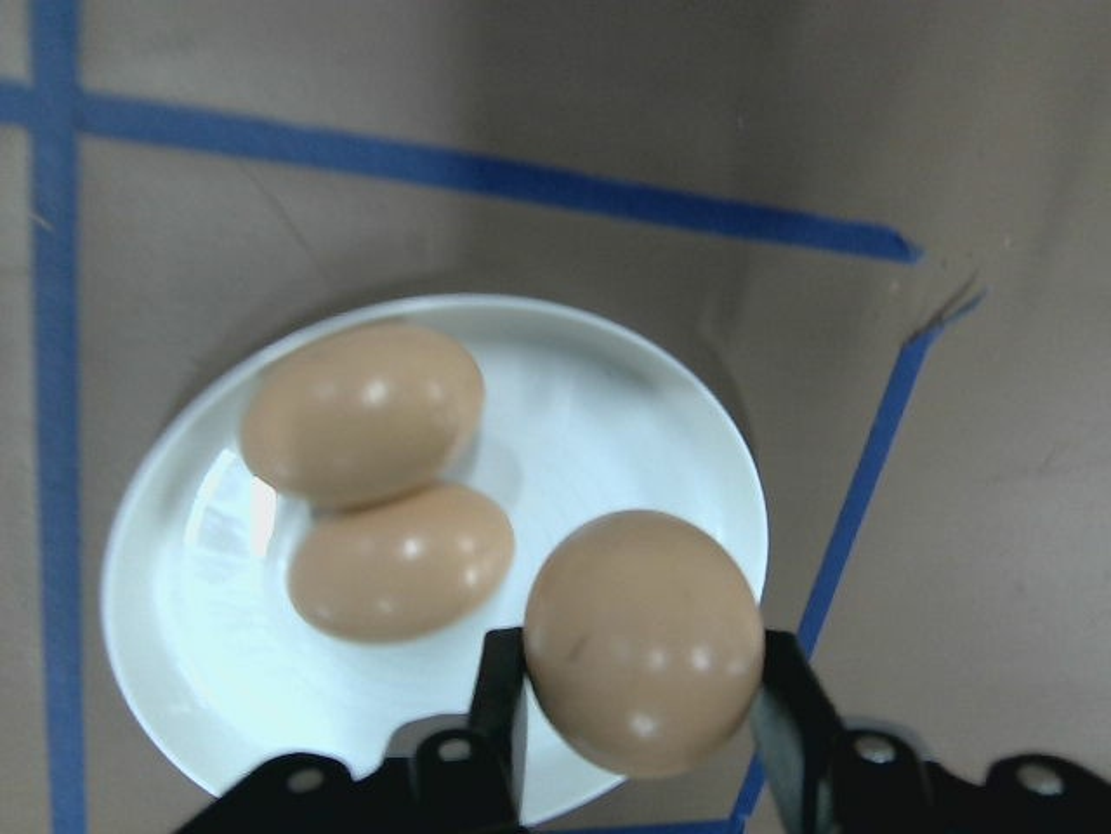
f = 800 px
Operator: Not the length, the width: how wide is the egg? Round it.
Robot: 4 cm.
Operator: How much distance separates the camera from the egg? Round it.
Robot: 12 cm.
